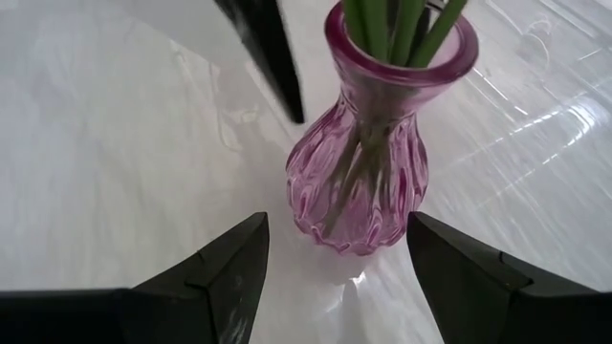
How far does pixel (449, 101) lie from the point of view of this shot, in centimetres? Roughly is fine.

About 23 cm.

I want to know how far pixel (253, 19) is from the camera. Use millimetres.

About 103 mm.

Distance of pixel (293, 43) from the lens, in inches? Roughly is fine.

Looks like 10 in.

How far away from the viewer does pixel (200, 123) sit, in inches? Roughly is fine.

It's about 8 in away.

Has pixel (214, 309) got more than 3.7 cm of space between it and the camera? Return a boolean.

true

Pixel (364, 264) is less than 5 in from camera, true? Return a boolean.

false

